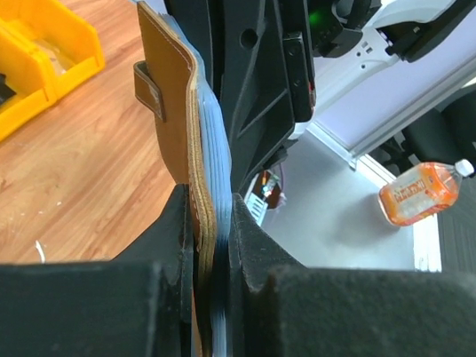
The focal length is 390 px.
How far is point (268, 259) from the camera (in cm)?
8.0
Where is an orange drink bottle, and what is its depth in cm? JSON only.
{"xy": [420, 194], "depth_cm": 81.0}
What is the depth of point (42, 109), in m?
0.55
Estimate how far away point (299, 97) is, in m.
0.21
